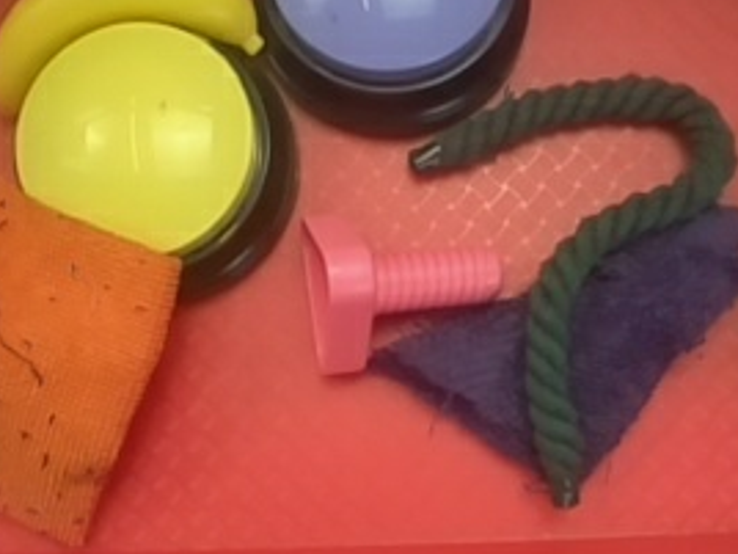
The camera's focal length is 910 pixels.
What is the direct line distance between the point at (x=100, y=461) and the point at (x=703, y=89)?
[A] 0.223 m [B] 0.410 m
[A]
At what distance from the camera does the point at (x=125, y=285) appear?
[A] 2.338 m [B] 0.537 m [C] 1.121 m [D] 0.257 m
[D]
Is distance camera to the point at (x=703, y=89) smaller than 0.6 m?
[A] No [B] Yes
[B]
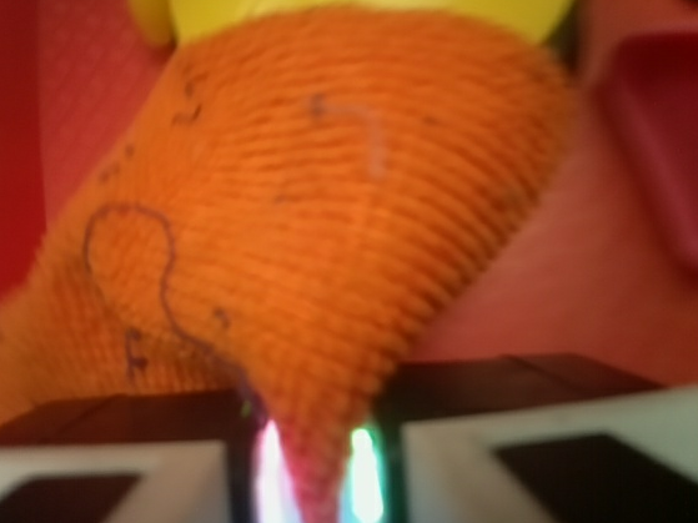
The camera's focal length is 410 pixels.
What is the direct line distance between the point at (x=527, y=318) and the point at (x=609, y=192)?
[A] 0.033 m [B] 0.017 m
[A]
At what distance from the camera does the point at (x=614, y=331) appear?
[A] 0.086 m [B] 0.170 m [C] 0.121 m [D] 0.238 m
[A]
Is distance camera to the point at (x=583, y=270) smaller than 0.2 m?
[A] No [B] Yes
[B]
